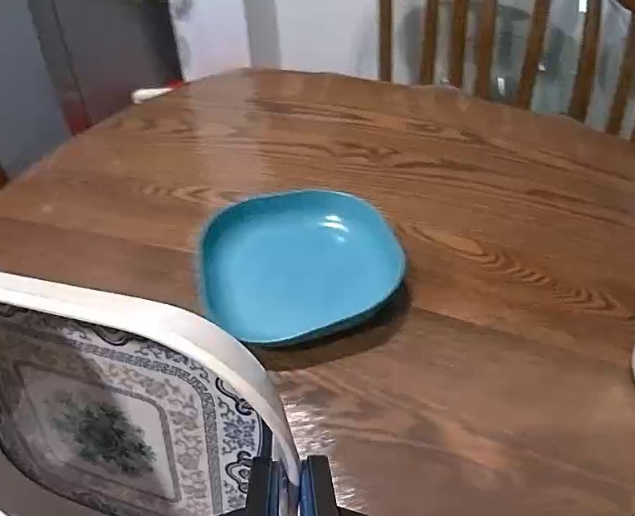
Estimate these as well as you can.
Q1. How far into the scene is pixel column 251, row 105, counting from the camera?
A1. approx. 52.4 cm

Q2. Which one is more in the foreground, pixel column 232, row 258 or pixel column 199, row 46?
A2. pixel column 232, row 258

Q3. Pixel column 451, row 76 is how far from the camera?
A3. approx. 108.7 cm

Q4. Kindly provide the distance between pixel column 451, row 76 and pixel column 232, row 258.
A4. approx. 92.4 cm

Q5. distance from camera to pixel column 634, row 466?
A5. approx. 22.9 cm

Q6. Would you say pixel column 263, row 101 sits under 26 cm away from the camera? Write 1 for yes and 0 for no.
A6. 0

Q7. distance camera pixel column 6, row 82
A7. approx. 103.3 cm

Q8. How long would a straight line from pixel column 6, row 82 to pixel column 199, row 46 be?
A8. approx. 52.7 cm

